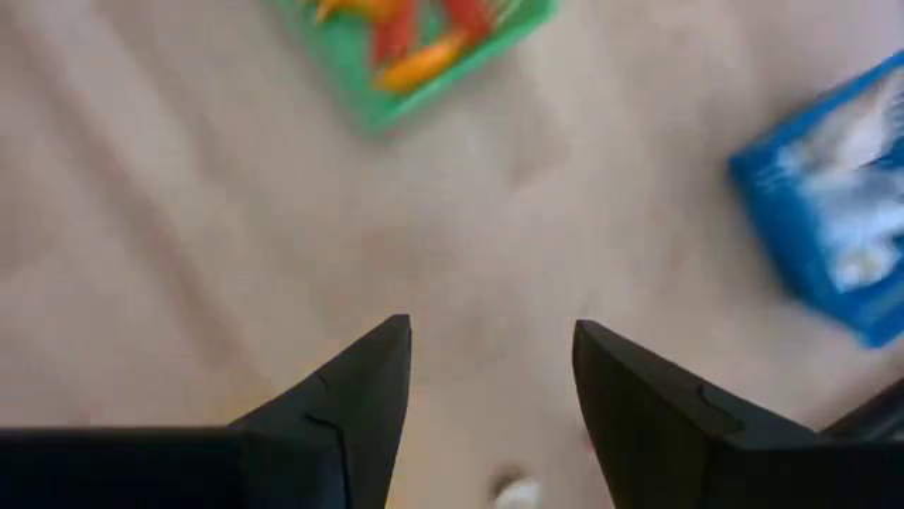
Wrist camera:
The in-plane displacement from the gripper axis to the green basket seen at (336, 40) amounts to 7.8 centimetres left and 8.0 centimetres up.
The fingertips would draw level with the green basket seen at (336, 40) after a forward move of 18.9 centimetres.
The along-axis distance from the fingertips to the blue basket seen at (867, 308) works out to 17.5 centimetres.
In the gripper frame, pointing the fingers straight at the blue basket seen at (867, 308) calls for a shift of 26.1 centimetres right and 8.2 centimetres down.
